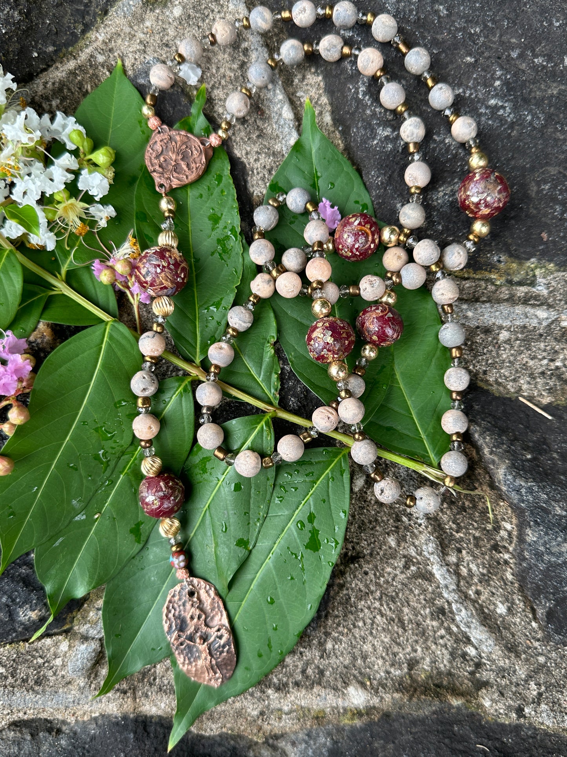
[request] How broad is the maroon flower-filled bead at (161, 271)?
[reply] 16 millimeters
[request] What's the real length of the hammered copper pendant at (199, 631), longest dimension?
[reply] 34 millimeters
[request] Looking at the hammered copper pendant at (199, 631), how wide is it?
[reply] 19 millimeters
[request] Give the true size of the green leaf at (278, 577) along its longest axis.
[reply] 105 millimeters
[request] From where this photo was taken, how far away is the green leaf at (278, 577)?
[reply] 176 millimeters
